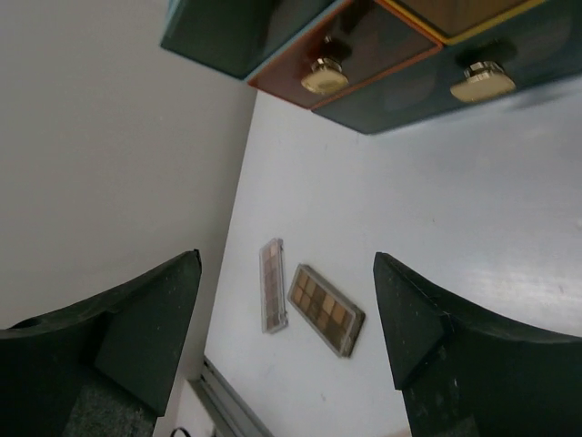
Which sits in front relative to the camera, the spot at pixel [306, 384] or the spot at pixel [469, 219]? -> The spot at pixel [469, 219]
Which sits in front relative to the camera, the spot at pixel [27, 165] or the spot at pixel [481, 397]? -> The spot at pixel [481, 397]
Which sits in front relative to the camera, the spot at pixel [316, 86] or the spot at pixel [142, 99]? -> The spot at pixel [316, 86]
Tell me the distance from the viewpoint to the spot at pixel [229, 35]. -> 26.3 centimeters
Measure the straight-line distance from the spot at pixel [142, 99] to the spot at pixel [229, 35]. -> 53.3 centimeters
